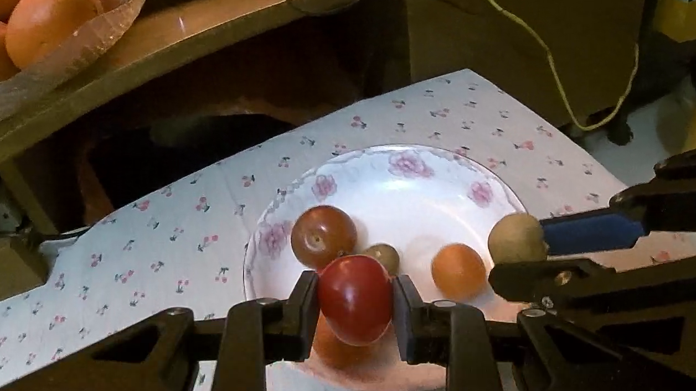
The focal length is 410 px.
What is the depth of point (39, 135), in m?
0.249
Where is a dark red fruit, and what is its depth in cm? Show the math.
Location: (324, 236)
Opposite edges: (293, 250), (352, 220)
Size in pixels = √((352 − 293)² + (250 − 220)²) = 66 px
Actual size ≈ 4.1 cm
Distance = focal length × actual size / size in pixels = 410 × 4.1 / 66 = 25.5 cm
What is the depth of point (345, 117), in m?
0.385
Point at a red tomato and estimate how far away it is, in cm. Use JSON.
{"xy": [355, 299], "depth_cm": 13.9}
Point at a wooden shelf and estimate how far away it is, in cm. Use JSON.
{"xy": [220, 13], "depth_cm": 31.1}
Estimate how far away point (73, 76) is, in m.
0.262
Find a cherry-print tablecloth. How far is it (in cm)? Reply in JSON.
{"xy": [175, 235], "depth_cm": 31.7}
